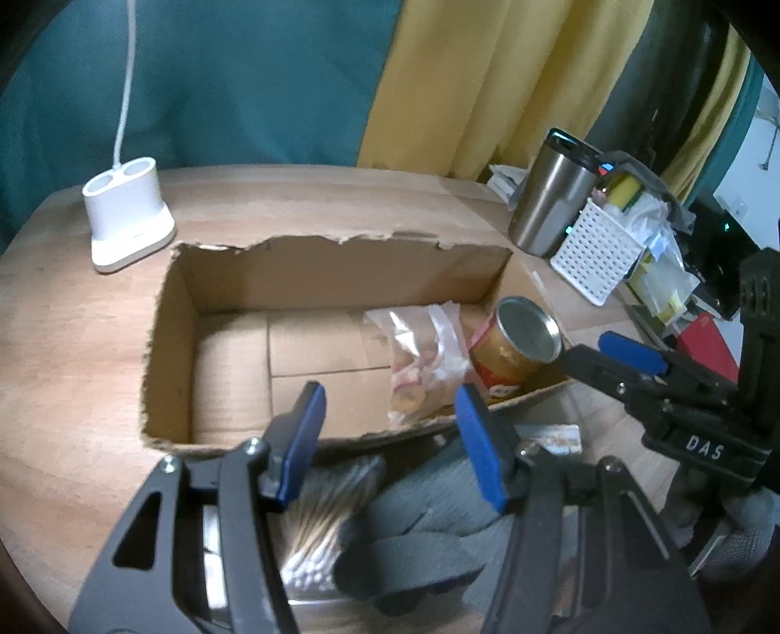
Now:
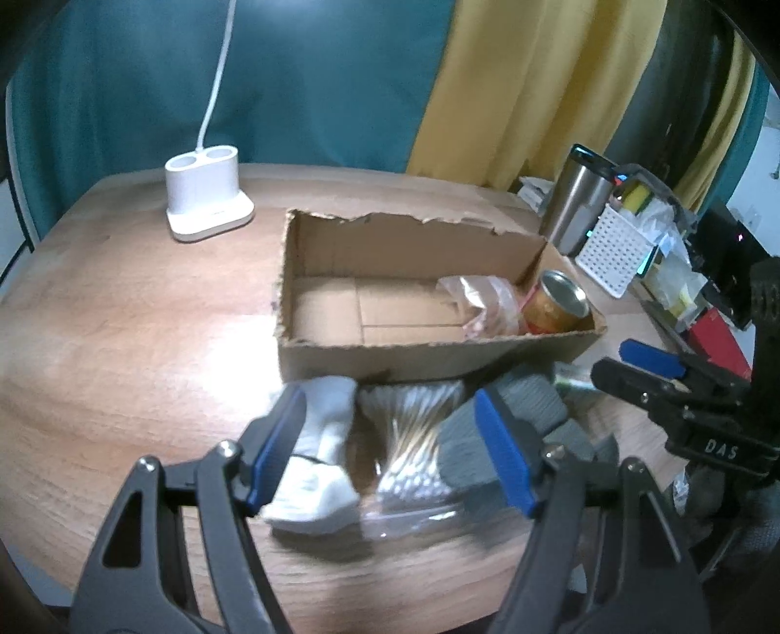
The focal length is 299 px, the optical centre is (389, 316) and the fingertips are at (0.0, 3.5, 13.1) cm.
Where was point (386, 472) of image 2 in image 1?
[284, 566]
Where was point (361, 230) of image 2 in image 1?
[264, 258]
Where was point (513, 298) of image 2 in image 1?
[458, 338]
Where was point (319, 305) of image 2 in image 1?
[222, 352]
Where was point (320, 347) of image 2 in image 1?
[178, 447]
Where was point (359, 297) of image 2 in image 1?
[270, 338]
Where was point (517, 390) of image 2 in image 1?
[446, 479]
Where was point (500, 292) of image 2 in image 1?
[442, 331]
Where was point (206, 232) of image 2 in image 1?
[125, 260]
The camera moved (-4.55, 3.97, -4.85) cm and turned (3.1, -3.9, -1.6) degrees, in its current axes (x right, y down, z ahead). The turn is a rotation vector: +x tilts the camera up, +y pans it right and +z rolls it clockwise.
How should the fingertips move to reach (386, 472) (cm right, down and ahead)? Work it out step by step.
In image 1: (284, 566)
Lens distortion: too large to triangulate
Estimated depth ≈ 14.3 cm
Right of the camera ≈ -0.1 cm
Down from the camera ≈ 8.3 cm
Offset = (right, down, depth) − fingertips = (-0.1, 8.3, 14.3) − (0.0, 3.5, 13.1) = (-0.1, 4.8, 1.2) cm
Between the fingers? no
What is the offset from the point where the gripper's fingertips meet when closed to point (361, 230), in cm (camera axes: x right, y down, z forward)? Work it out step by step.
In image 1: (264, 258)
Lens distortion: too large to triangulate
Estimated depth ≈ 23.3 cm
Right of the camera ≈ -2.2 cm
Down from the camera ≈ -6.9 cm
Offset = (right, down, depth) − fingertips = (-2.2, -6.9, 23.3) − (0.0, 3.5, 13.1) = (-2.2, -10.4, 10.2) cm
Between the fingers? no
